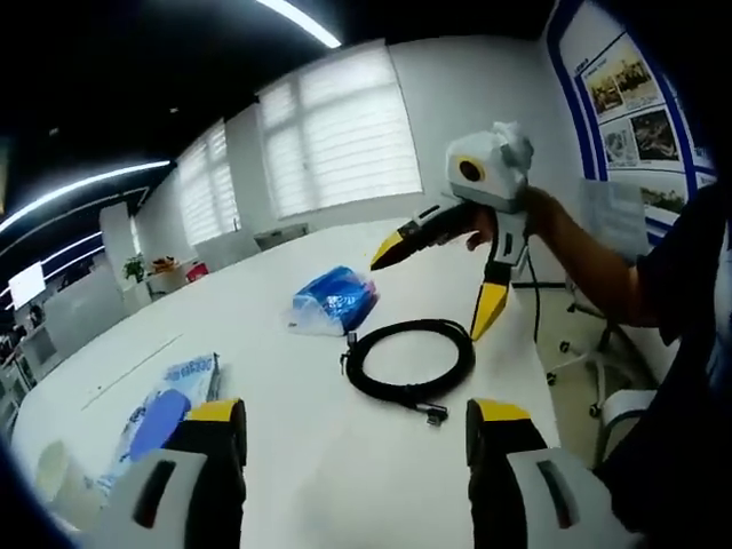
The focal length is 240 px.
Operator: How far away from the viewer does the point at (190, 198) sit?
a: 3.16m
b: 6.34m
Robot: a
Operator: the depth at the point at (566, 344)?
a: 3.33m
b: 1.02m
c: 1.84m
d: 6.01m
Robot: b
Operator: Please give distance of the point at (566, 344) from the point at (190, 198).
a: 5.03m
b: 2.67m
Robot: a
